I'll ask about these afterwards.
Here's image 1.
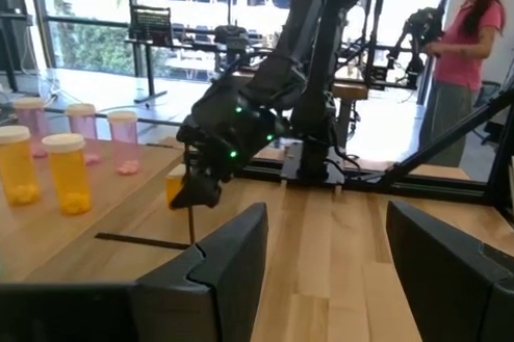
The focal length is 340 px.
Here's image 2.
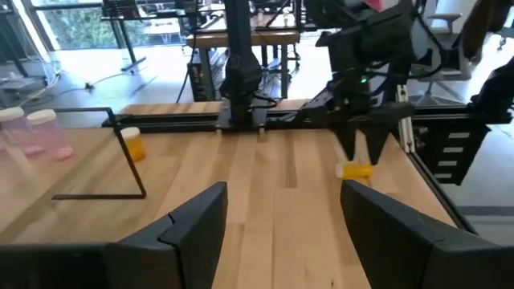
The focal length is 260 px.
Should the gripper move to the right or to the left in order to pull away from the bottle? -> right
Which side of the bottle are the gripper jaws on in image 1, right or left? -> right
